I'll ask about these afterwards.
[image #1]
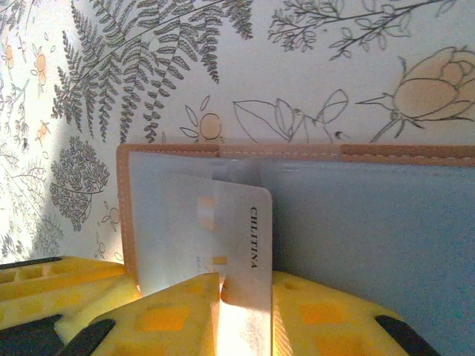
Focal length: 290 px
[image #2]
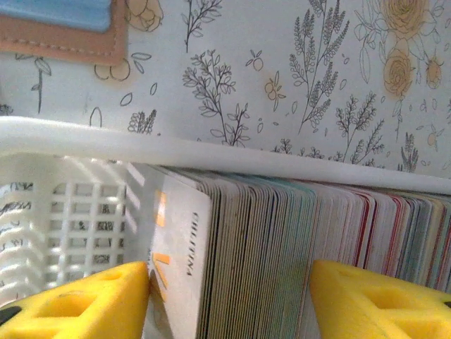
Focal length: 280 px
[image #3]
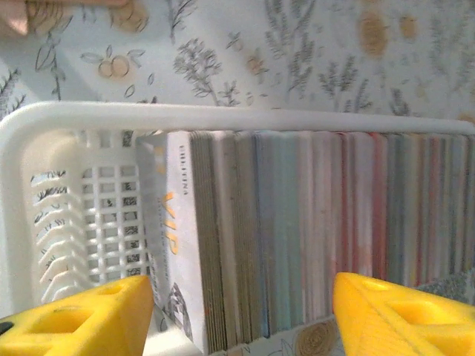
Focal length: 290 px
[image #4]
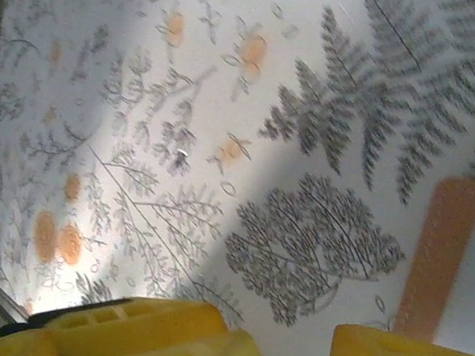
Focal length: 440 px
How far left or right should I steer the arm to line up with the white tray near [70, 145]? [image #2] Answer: Left by 4.2 cm.
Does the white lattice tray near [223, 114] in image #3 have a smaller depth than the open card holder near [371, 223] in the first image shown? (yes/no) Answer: No.
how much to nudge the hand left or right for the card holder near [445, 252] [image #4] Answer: Right by 7.6 cm.
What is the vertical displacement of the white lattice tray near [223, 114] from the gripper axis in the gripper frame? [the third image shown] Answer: Up by 4.5 cm.
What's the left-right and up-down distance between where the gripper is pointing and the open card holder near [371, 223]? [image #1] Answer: Right by 3.3 cm, up by 2.9 cm.
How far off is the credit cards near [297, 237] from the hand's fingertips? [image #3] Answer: 3.6 cm.
